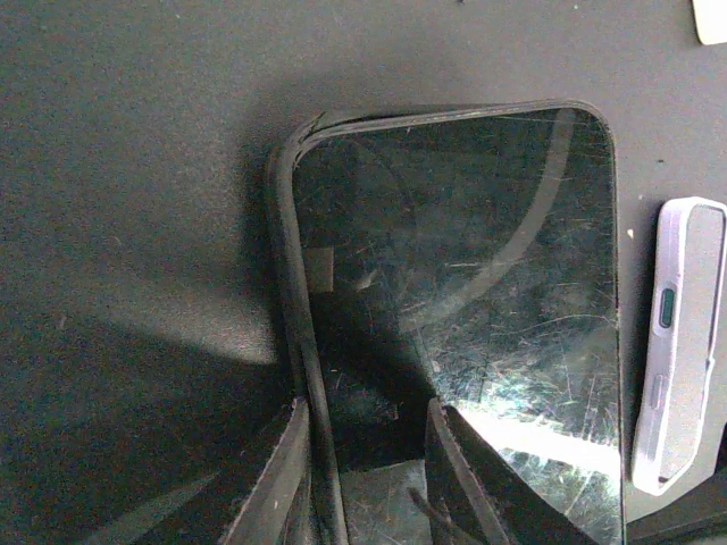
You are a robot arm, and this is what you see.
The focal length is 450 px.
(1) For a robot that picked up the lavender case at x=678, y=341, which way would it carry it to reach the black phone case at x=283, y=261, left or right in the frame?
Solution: left
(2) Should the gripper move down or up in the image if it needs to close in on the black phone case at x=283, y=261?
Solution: up
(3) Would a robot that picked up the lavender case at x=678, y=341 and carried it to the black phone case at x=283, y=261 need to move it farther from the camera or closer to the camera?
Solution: closer
